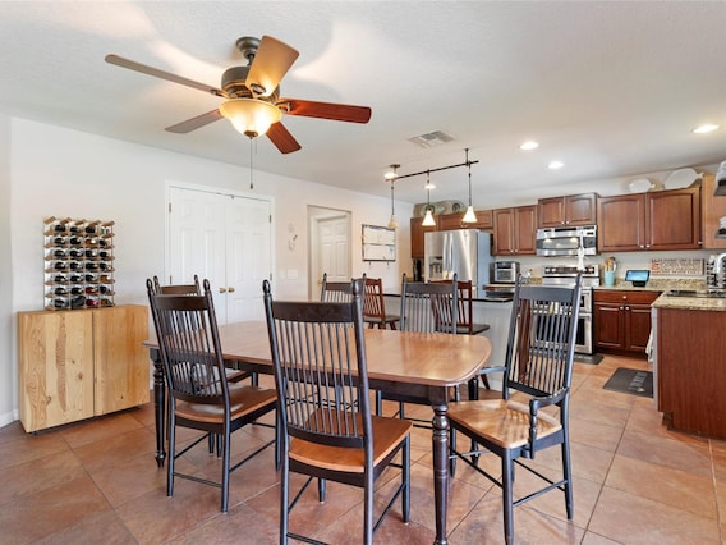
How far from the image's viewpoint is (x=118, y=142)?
3.58 m

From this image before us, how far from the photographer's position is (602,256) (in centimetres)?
557

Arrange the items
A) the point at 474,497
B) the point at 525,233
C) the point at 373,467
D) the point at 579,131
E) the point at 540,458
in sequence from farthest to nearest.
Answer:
1. the point at 525,233
2. the point at 579,131
3. the point at 540,458
4. the point at 474,497
5. the point at 373,467

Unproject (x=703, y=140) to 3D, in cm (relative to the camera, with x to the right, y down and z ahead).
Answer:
(318, -124, 375)

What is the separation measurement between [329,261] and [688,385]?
4.79m

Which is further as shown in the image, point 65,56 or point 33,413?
point 33,413

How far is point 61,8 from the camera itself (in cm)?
176

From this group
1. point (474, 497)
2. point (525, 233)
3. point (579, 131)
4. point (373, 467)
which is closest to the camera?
point (373, 467)

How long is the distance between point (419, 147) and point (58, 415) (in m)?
3.68

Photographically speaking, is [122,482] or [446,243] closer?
[122,482]

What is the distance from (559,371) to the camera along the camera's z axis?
190cm

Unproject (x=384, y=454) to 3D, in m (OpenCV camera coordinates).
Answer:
(0.08, 0.70, 1.52)

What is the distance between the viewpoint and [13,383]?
3008mm

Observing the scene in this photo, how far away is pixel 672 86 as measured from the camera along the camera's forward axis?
259 cm

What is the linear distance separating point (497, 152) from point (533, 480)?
9.97 ft

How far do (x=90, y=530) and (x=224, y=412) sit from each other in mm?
758

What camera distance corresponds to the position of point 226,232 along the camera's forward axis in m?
4.42

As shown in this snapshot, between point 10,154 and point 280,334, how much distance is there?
302cm

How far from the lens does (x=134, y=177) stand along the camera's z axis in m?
3.70

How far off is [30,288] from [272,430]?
7.26 feet

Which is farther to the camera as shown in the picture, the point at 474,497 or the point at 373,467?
the point at 474,497

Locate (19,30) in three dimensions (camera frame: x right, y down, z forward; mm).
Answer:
(-1664, -1174, 1912)

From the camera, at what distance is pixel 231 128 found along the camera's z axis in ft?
10.9
